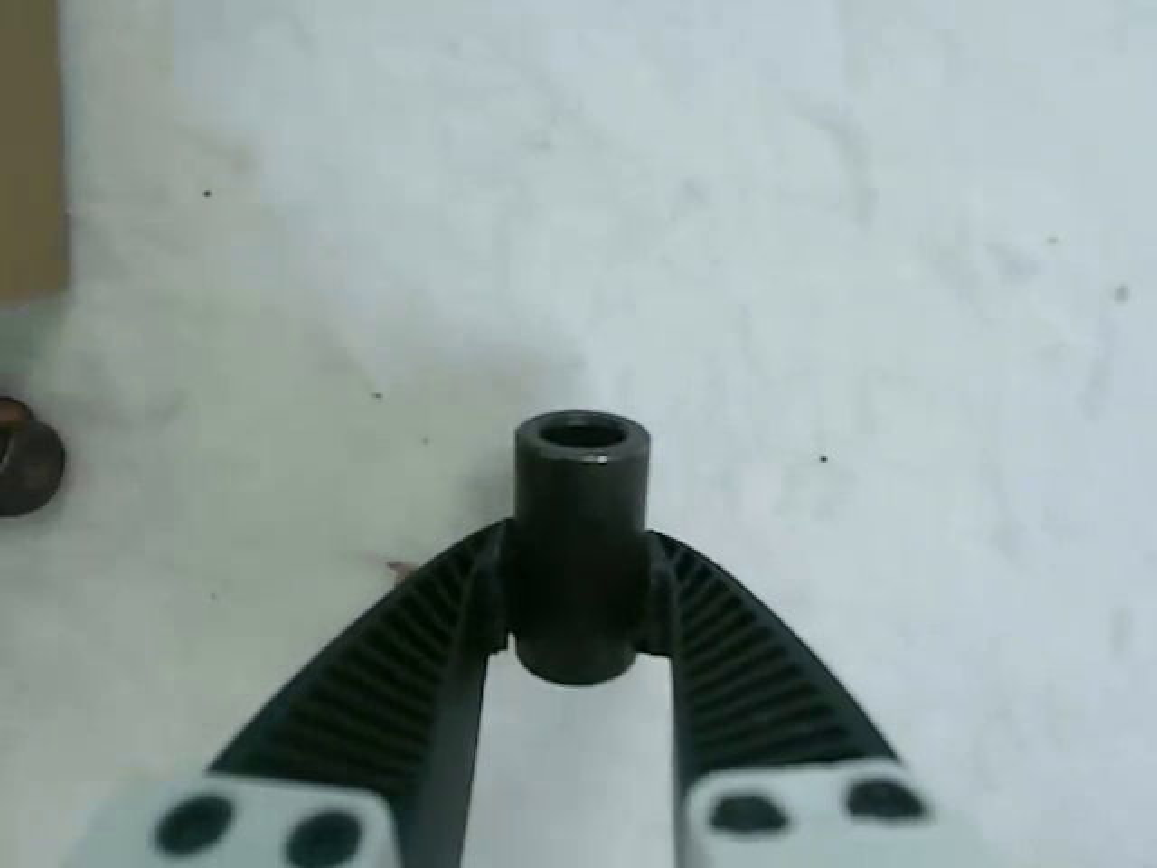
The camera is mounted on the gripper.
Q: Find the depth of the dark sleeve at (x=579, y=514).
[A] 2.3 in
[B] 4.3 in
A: [B] 4.3 in
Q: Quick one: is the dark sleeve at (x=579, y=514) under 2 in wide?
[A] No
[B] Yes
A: [B] Yes
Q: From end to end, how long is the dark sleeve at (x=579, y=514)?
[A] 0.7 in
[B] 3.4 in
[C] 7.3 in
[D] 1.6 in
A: [D] 1.6 in
